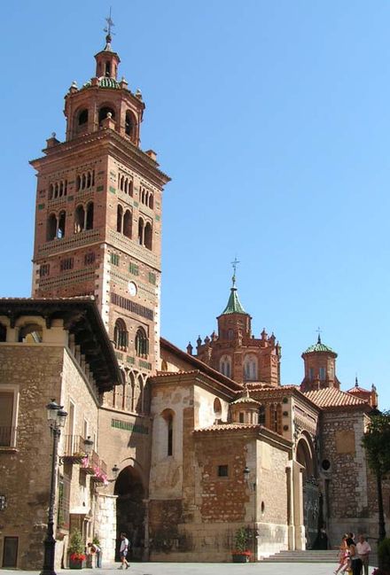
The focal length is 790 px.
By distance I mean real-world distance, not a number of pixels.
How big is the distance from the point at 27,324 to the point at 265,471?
1851 cm

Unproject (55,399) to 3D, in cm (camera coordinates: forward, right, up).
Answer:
(2211, -390, -312)

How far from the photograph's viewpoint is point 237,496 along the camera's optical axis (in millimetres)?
36094

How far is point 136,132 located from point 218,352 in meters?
31.8

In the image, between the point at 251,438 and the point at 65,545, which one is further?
the point at 251,438

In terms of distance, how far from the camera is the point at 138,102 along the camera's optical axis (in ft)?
146

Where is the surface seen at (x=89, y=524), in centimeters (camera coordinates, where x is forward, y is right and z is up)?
(2788, -373, -834)

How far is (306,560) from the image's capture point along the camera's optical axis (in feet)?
113

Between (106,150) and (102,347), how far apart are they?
16.2 m

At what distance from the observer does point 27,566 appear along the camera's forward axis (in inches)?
817

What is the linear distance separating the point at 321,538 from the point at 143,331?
56.0 feet

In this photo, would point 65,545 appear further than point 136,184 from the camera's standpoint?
No

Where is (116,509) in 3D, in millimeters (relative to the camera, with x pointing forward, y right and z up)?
(38719, -3839, -10888)

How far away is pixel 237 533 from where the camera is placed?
34.9 metres

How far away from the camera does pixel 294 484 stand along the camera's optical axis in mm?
43188

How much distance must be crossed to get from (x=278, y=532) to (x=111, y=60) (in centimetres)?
2736

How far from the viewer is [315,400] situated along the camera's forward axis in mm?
54656

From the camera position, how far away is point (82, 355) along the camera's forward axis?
27.0m

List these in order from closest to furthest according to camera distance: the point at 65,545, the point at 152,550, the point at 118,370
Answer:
the point at 65,545 < the point at 118,370 < the point at 152,550

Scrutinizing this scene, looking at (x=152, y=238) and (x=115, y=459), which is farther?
(x=152, y=238)

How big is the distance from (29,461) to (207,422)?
1996 centimetres

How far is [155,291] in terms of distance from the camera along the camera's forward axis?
42906 millimetres

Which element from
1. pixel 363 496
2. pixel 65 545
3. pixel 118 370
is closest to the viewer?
pixel 65 545
